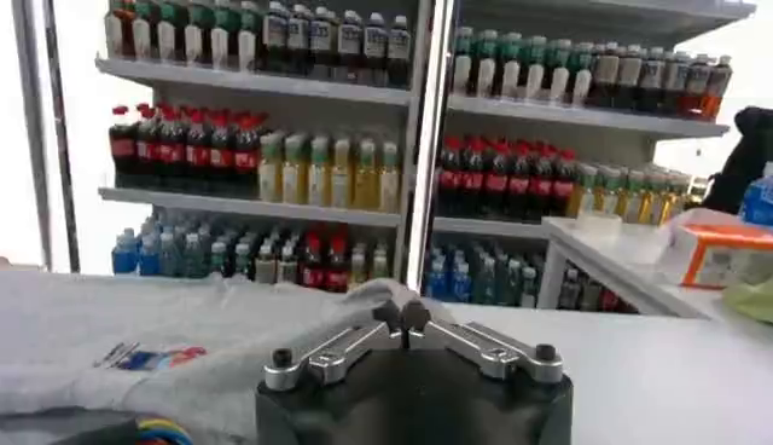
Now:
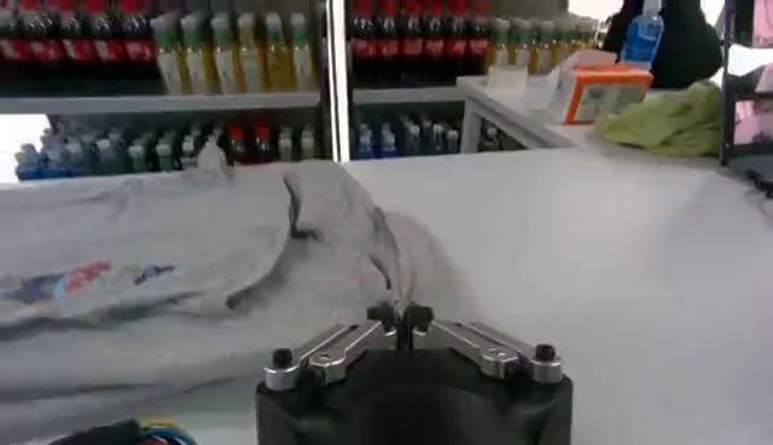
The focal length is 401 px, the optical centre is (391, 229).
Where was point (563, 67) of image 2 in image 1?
[676, 223]
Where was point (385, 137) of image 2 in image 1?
[458, 265]
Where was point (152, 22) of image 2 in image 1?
[262, 138]
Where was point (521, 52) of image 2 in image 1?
[607, 198]
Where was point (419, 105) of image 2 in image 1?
[497, 238]
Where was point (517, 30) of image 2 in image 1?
[604, 177]
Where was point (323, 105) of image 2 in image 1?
[399, 226]
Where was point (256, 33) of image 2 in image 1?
[350, 155]
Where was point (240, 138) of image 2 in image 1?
[317, 248]
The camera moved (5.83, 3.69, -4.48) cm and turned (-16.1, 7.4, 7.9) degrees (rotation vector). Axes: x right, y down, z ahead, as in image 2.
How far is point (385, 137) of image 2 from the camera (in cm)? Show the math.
Match in image 1: (458, 265)
Lens distortion: small
Without the rotation = (458, 265) rotated by (16.1, -7.4, -7.9) degrees = (403, 146)
Shift in x = 403 - 385 = 18 px
Pixels from centre = 403 - 391 = 12 px
Depth = (focal length × move right - pixels from centre × move ahead) / shift = (401 × 5.83 - 12 × (-4.48)) / 18 = (2337.83 - (-53.76)) / 18 = 2391.59 / 18 = 132.9 cm
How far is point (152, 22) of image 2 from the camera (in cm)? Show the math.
Match in image 1: (262, 138)
Lens distortion: small
Without the rotation = (262, 138) rotated by (16.1, -7.4, -7.9) degrees = (161, 25)
Shift in x = 161 - 152 = 9 px, too small to triangulate
Depth by eye ≈ 105.0 cm
